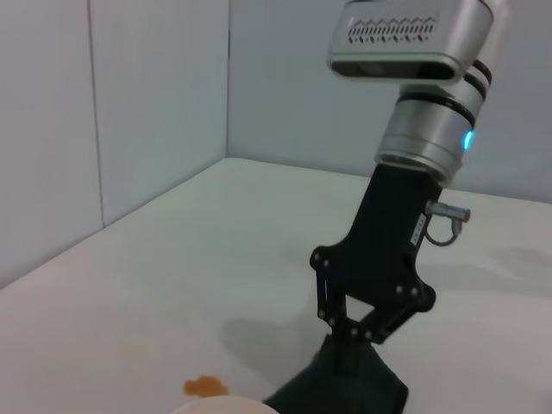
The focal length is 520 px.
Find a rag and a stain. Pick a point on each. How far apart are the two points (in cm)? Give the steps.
Rag: pixel (345, 389), depth ≈ 34.3 cm
Stain: pixel (205, 386), depth ≈ 40.9 cm
Gap across the image ≈ 10.1 cm
Depth gap = 40.9 - 34.3 = 6.6 cm
Total distance = √(gap across the image² + depth gap²) = √(10.1² + 6.6²) = 12.1 cm
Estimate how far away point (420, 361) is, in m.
0.454
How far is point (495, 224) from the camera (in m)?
0.757
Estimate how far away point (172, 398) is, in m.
0.396
